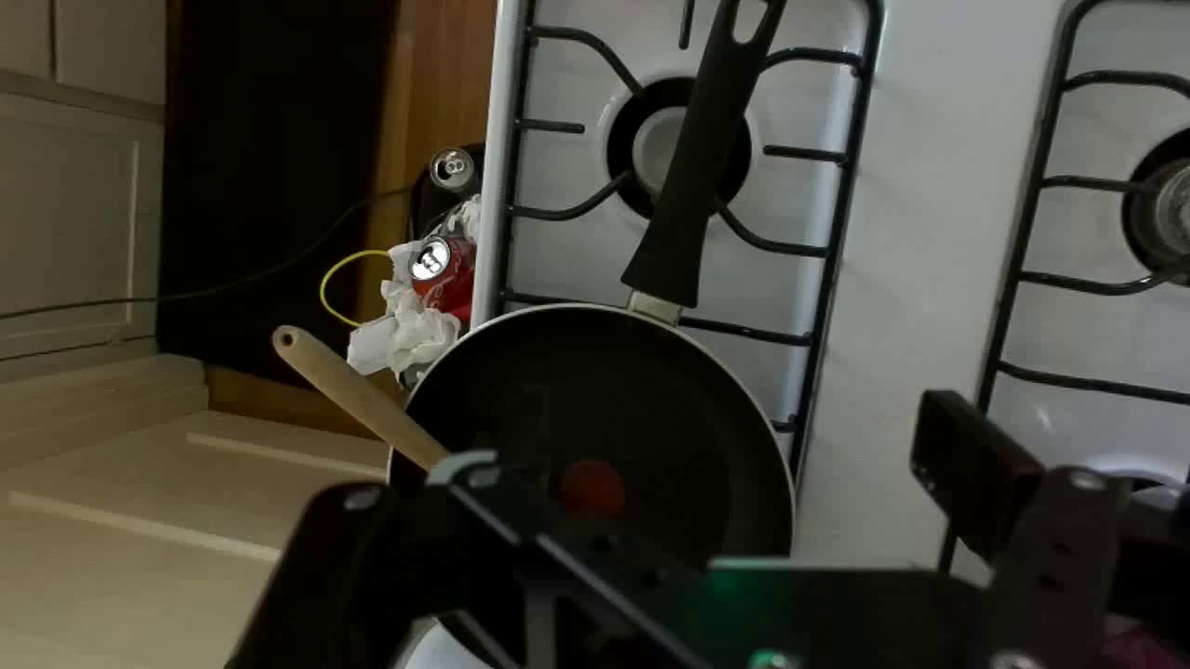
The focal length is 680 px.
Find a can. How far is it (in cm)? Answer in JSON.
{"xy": [443, 258], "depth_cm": 73.4}
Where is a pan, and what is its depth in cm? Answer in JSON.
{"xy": [576, 386], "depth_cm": 46.1}
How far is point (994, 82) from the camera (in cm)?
41.9
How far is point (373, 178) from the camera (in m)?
1.478
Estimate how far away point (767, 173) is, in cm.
47.1
